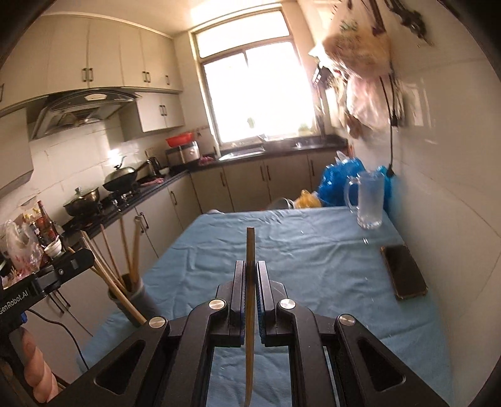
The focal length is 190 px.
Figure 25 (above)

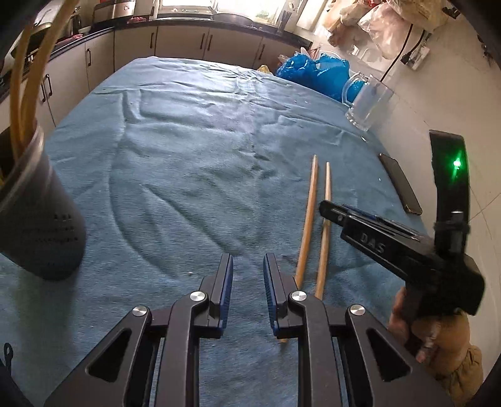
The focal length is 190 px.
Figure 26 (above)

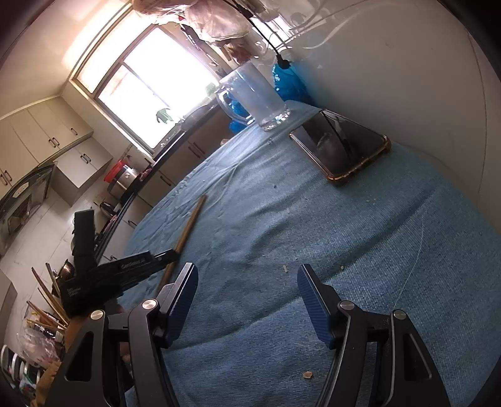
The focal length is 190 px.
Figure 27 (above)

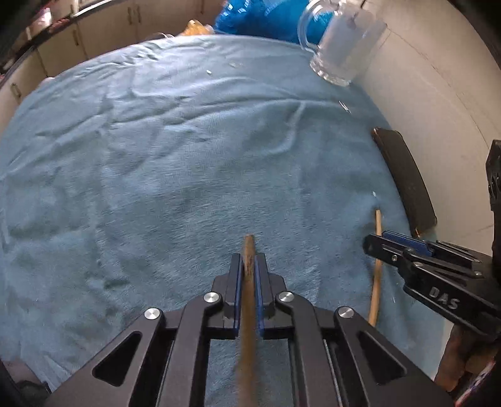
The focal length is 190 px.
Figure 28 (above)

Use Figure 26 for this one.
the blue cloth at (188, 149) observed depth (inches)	7.9
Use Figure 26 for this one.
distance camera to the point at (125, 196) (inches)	5.9
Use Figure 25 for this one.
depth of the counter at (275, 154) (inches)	58.7
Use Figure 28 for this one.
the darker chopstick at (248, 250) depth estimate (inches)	5.1
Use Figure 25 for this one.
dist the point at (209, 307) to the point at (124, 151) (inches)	80.3
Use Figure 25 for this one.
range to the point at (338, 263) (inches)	15.5
